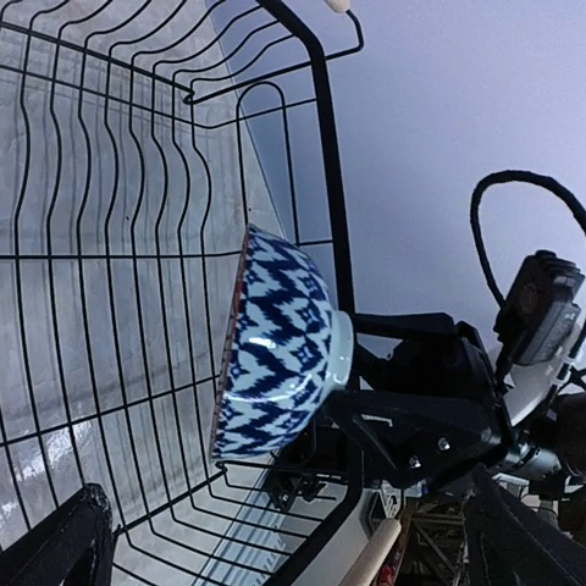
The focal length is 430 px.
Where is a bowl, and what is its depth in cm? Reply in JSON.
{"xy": [280, 348], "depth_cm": 15.9}
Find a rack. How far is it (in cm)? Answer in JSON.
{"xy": [72, 244], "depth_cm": 30.2}
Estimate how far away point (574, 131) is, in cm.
41.2
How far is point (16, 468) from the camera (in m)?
0.243
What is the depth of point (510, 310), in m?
0.197
